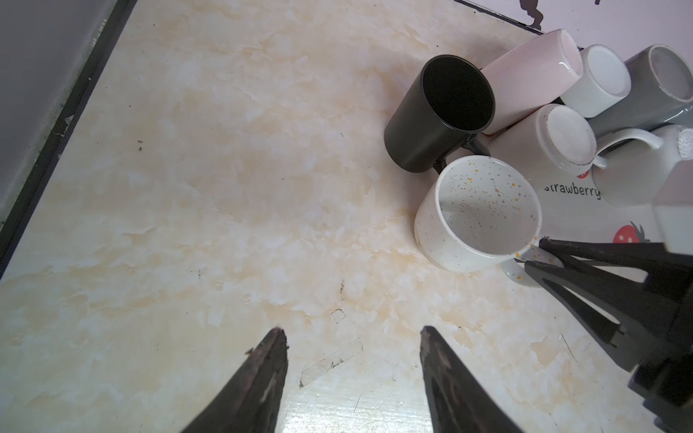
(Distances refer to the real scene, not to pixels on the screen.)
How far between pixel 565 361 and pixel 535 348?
0.149ft

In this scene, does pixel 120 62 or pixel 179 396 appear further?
pixel 120 62

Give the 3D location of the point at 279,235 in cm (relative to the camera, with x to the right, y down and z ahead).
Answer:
(-7.6, 2.9, 25.8)

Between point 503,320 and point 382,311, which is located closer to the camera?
point 382,311

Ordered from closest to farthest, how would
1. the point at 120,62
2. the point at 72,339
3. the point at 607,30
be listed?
the point at 72,339, the point at 120,62, the point at 607,30

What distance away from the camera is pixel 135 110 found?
0.832 feet

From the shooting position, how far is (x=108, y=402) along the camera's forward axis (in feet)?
0.65

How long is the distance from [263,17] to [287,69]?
0.08 metres

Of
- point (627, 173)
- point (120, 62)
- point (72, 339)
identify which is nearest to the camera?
point (72, 339)

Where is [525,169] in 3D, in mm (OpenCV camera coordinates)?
(209, -41, 290)

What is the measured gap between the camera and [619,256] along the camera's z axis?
164 mm

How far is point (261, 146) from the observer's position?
0.28 m

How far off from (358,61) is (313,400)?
0.38m

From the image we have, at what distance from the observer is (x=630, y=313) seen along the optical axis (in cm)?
13.8

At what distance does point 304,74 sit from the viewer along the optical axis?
309 mm

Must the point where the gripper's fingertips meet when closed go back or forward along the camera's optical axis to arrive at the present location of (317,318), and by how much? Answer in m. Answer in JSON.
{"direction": "forward", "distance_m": 0.154}

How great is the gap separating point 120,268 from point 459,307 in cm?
34.9

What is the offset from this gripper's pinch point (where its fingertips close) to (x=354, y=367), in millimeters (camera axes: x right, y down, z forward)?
(4, 101, 151)

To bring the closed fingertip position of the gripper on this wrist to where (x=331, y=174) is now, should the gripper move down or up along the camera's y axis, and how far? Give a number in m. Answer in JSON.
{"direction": "up", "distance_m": 0.087}

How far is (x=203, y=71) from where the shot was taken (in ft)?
0.92

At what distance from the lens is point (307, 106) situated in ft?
0.98

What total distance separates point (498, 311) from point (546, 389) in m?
0.10

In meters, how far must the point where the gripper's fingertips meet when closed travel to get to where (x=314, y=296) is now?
0.17

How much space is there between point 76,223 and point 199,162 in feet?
0.37

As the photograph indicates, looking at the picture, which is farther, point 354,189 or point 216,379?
point 354,189

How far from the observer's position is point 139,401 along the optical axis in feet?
0.67

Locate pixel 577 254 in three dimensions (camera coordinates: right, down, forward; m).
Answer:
(0.173, 0.034, 0.185)
